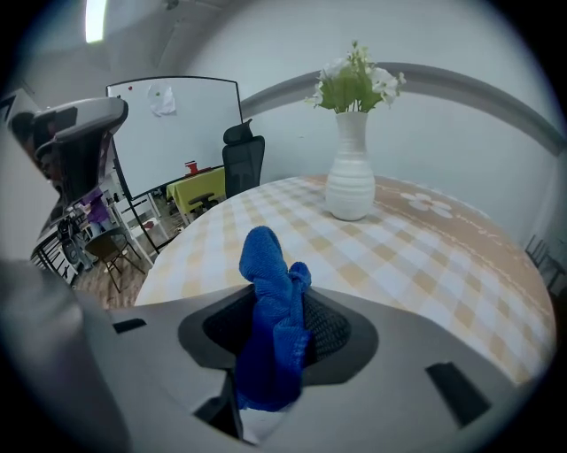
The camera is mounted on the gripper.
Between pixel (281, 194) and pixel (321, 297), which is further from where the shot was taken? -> Pixel (281, 194).
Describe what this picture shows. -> A gripper holds a fuzzy blue item in front of a round table with a checked tablecloth and a white vase of flowers, with a whiteboard and an office chair in the room behind.
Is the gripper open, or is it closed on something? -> It is closed on something blue and fuzzy.
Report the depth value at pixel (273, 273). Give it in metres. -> Approximately 0.09 metres.
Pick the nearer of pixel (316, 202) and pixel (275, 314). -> Pixel (275, 314).
